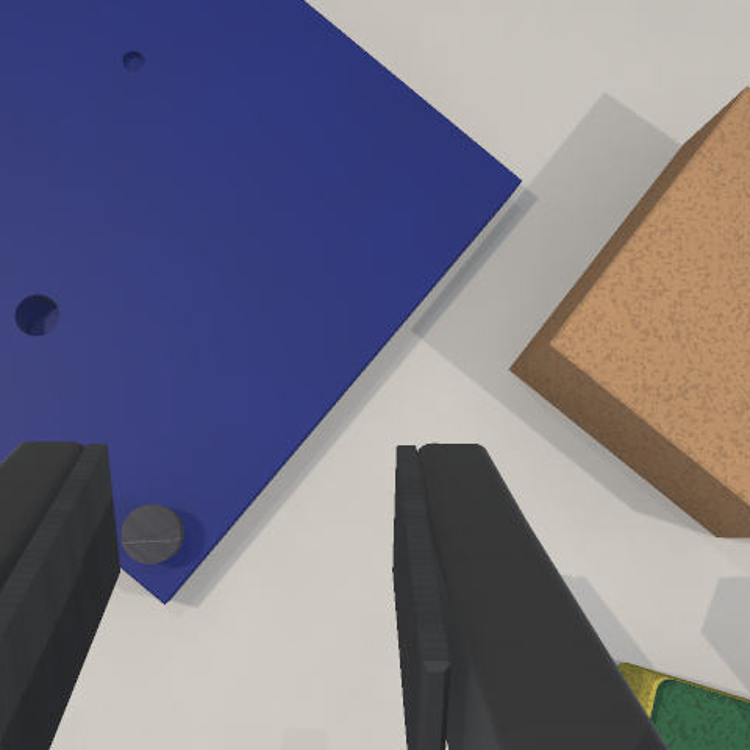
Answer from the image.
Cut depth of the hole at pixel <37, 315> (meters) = 0.012
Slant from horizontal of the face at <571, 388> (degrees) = 90
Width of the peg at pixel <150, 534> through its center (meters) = 0.016
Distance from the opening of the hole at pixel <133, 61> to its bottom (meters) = 0.003
